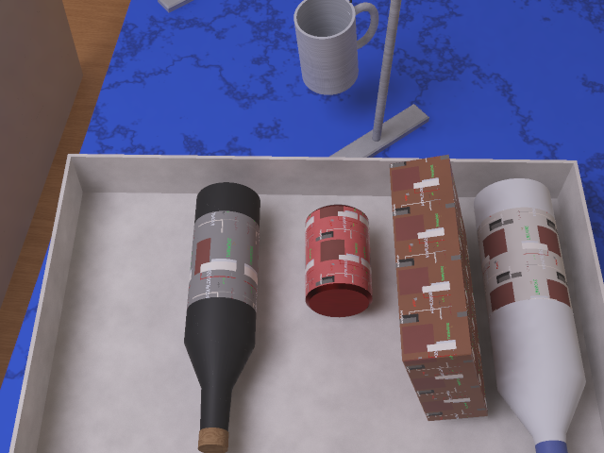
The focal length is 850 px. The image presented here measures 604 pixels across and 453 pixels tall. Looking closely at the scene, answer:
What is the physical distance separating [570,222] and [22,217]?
118.0 centimetres

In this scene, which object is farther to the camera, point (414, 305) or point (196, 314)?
point (196, 314)

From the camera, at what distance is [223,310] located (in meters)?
0.886

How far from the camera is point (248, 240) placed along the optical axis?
947mm

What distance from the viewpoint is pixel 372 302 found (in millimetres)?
980

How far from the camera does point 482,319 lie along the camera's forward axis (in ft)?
3.184

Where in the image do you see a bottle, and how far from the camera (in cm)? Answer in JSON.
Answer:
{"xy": [529, 309], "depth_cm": 88.2}

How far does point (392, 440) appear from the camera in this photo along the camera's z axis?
35.07 inches

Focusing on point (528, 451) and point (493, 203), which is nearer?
point (528, 451)

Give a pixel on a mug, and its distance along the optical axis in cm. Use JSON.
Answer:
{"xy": [331, 53], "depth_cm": 98.0}

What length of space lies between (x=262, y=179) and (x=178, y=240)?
0.125 metres

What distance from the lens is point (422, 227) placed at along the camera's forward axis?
0.846m

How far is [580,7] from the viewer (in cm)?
126.0

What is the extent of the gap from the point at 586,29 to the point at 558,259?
18.16 inches

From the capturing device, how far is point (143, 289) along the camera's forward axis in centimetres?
98.3

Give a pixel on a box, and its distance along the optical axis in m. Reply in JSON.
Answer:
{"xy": [435, 291], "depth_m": 0.805}

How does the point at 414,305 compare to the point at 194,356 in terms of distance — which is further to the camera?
the point at 194,356

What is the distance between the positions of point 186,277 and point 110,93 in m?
0.315

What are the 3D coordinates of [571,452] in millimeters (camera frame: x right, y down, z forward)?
(279, 234, 888)

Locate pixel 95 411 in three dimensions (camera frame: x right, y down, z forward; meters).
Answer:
(-0.220, 0.197, 0.901)
